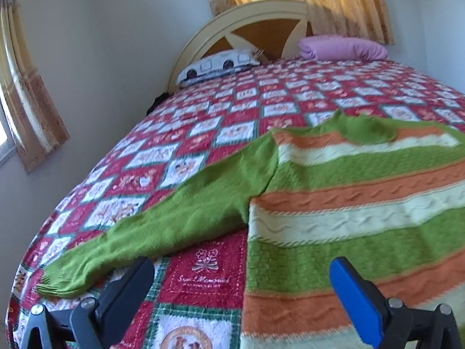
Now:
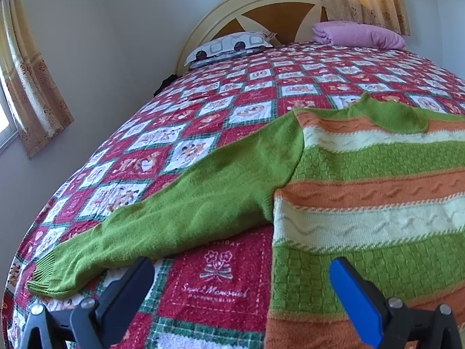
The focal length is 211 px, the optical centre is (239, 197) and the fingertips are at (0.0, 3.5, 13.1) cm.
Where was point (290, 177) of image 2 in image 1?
[265, 188]
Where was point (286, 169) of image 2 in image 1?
[261, 182]
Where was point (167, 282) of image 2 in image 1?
[166, 275]
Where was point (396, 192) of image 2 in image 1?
[356, 195]
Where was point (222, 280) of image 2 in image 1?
[210, 270]
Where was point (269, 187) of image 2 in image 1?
[246, 197]
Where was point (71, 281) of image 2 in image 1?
[81, 281]
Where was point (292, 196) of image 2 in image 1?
[265, 203]
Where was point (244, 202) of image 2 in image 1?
[227, 209]
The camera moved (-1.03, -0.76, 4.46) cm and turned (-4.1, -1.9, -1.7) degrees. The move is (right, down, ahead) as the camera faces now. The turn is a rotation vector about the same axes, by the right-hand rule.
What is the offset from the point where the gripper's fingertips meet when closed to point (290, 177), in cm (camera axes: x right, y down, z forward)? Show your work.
Match in image 1: (265, 188)
Lens distortion: too large to triangulate
Depth by eye ≈ 19.7 cm
Right of the camera = (x − centre x) × depth ÷ focal length = (290 − 239) × 19.7 ÷ 211 = 4.8 cm
Down from the camera = (y − centre y) × depth ÷ focal length = (177 − 197) × 19.7 ÷ 211 = -1.9 cm
From the fingertips = (right, down, depth) − fingertips = (4.8, -1.9, 19.7) − (0.0, 3.5, 13.1) = (4.8, -5.4, 6.6) cm
Between the fingers? no
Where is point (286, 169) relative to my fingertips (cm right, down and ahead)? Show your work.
Match in image 1: (261, 182)
Lens distortion: small
Without the rotation = (261, 182) rotated by (4.1, 1.9, 1.7) degrees = (269, 167)
Disparity in x = 269 − 286 = -17 px
Pixels from centre = 269 − 239 = 30 px
Depth = (focal length × move right − pixels from centre × move ahead) ÷ disparity = (211 × (-1.03) − 30 × 4.46) ÷ (-17) = (-217.33 − 133.8) ÷ (-17) = -351.13 ÷ (-17) = 20.7 cm
Right of the camera = (x − centre x) × depth ÷ focal length = (286 − 239) × 20.7 ÷ 211 = 4.6 cm
Down from the camera = (y − centre y) × depth ÷ focal length = (169 − 197) × 20.7 ÷ 211 = -2.7 cm
From the fingertips = (right, down, depth) − fingertips = (4.6, -2.7, 20.7) − (0.0, 3.5, 13.1) = (4.6, -6.2, 7.6) cm
Between the fingers? no
